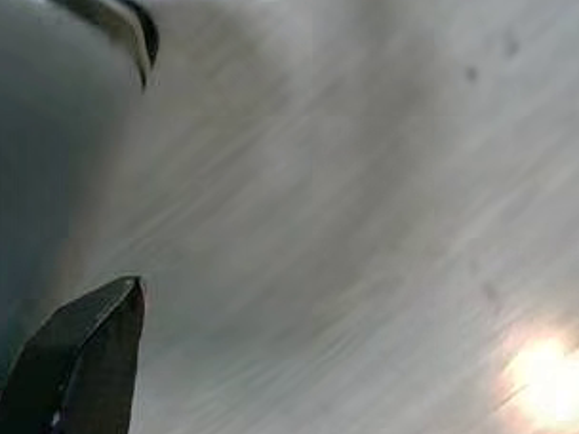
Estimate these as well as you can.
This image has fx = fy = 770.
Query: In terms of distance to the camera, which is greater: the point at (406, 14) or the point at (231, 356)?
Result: My answer is the point at (231, 356).
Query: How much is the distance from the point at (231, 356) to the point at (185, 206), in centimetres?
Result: About 14.2 centimeters.
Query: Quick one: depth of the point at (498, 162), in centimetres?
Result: 61.3 centimeters from the camera.
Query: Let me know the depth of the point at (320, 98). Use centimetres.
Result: Looks like 58.7 centimeters.
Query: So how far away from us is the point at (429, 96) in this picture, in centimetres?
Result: About 59.1 centimeters from the camera.
